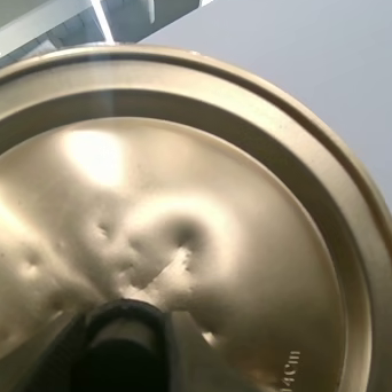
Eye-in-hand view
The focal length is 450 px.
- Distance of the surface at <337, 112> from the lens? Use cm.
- Roughly 32.4 cm.
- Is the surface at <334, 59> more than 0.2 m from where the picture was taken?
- Yes.
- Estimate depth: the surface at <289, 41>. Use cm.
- Close to 31.6 cm.
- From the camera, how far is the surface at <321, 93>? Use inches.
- Approximately 12.6 in.
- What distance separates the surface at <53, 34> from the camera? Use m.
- Looks like 2.435 m.
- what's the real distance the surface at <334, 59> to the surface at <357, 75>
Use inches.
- Just about 0.8 in.
